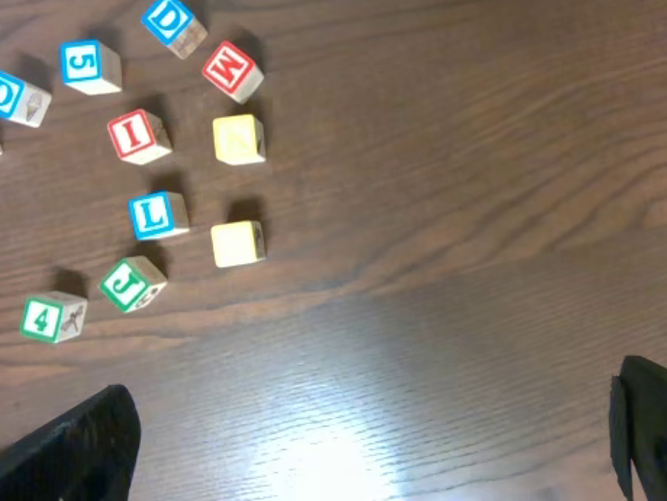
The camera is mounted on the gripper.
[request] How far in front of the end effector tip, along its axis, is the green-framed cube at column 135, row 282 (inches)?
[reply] Approximately 9.1 inches.
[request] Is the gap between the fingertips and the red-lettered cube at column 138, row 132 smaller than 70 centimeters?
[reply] Yes.
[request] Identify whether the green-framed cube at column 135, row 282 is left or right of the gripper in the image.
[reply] Left.
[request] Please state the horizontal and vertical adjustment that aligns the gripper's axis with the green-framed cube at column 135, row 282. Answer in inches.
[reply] 6.7 inches left, 4.1 inches down.
